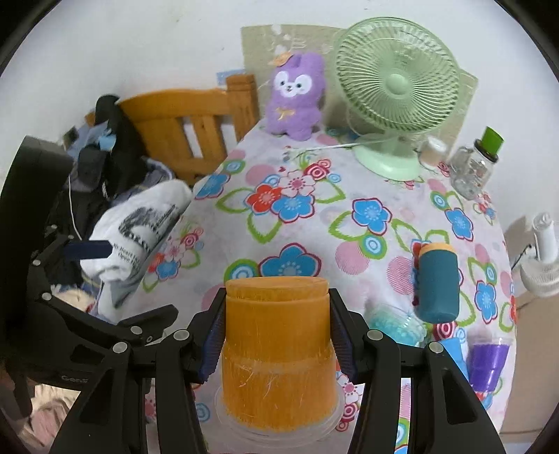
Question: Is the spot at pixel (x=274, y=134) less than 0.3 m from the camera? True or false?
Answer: false

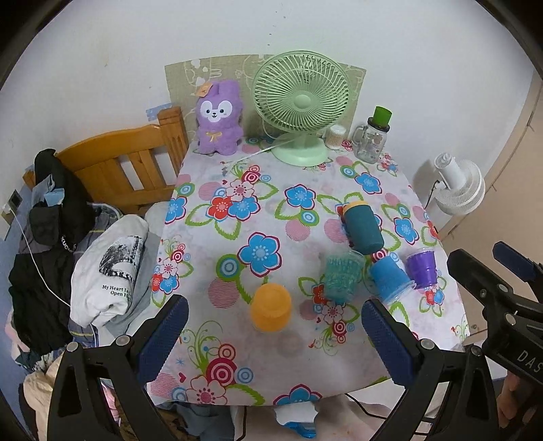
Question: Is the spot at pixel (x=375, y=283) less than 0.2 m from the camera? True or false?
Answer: false

